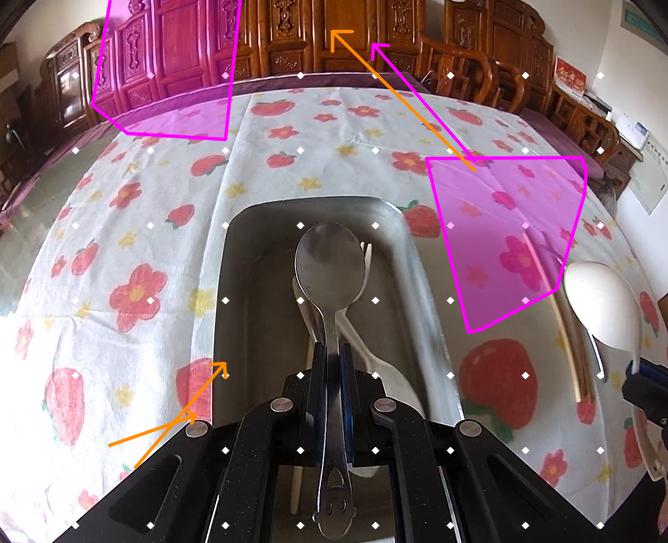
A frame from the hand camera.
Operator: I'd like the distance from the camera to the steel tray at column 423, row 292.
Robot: Depth: 6.2 inches.
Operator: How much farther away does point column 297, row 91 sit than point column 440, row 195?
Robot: Looks like 7.5 inches.
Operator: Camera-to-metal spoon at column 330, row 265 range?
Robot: I'd say 5.8 inches.
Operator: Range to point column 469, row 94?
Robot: I'd say 25.8 inches.
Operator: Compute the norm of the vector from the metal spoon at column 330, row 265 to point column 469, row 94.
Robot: About 34.3 inches, straight-line.
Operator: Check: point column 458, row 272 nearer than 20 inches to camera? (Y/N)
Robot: Y
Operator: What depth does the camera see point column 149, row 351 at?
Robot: About 6.9 inches.
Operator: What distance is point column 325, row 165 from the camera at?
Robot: Roughly 12.2 inches.
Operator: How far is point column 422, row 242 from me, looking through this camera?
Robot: Its depth is about 9.6 inches.
